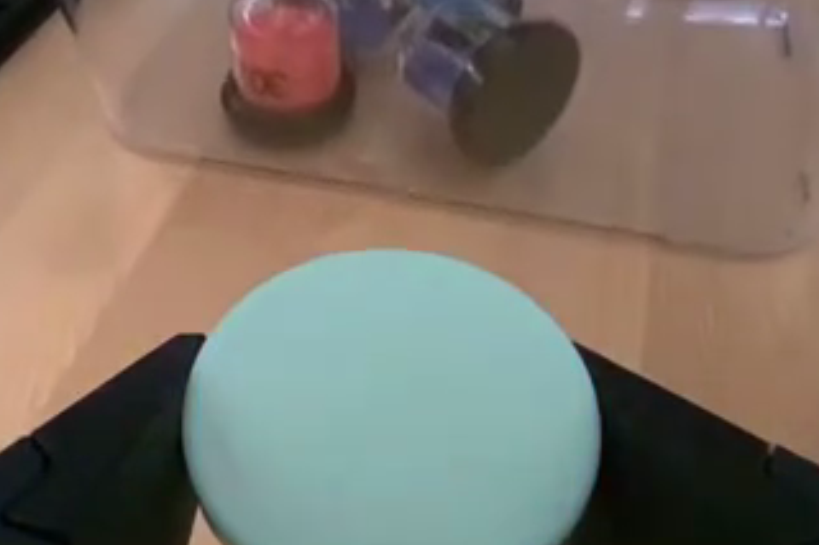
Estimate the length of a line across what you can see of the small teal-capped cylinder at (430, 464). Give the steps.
True size ≈ 4.2 cm
Opposite edges: (188, 464), (597, 464)
Apparent size = 597 - 188 = 409 px
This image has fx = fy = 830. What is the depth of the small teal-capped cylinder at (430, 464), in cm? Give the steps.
Depth = focal length × true size / apparent size = 830 × 4.2 / 409 = 8.5 cm
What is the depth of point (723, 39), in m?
0.185
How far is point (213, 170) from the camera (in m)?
0.272
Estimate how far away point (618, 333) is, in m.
0.216
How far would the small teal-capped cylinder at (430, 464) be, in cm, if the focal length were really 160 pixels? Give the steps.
Depth = focal length × true size / apparent size = 160 × 4.2 / 409 = 1.6 cm
